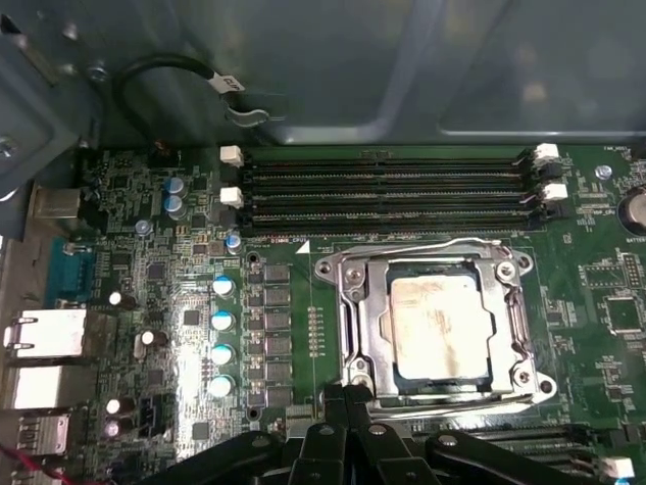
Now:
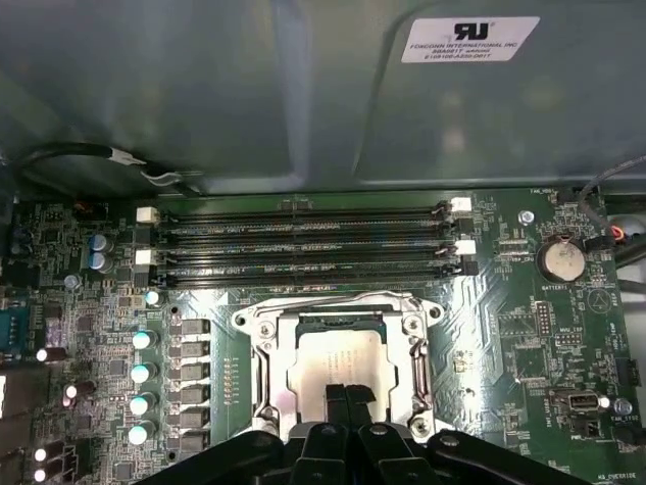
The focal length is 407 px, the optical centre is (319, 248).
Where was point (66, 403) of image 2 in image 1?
[138, 354]
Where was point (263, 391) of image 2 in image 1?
[354, 341]
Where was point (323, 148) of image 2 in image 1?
[427, 77]
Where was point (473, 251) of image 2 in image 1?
[564, 195]
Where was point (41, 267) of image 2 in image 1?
[109, 212]
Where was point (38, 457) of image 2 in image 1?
[110, 410]
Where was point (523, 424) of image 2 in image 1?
[623, 377]
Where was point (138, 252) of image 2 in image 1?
[223, 190]
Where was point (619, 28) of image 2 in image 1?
out of view
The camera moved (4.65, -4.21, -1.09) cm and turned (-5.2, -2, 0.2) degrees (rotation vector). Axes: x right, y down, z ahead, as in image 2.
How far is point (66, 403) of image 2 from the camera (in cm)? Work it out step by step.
In image 1: (138, 354)
Lens distortion: small
With the camera's turn undone = (138, 354) rotated by (5.2, 2, -0.2) degrees = (158, 315)
Shift in x = 158 - 66 = 92 px
Pixels from centre = 158 - 319 = -161 px
Depth = (focal length * move right - pixels from centre * move ahead) / shift = (407 * 4.65 - (-161) * (-1.09)) / 92 = (1892.55 - 175.49) / 92 = 1717.06 / 92 = 18.7 cm
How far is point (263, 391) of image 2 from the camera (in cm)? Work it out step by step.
In image 1: (354, 341)
Lens distortion: small
With the camera's turn undone = (354, 341) rotated by (5.2, 2, -0.2) degrees = (368, 303)
Shift in x = 368 - 263 = 105 px
Pixels from centre = 368 - 319 = 49 px
Depth = (focal length * move right - pixels from centre * move ahead) / shift = (407 * 4.65 - 49 * (-1.09)) / 105 = (1892.55 - (-53.41)) / 105 = 1945.96 / 105 = 18.5 cm
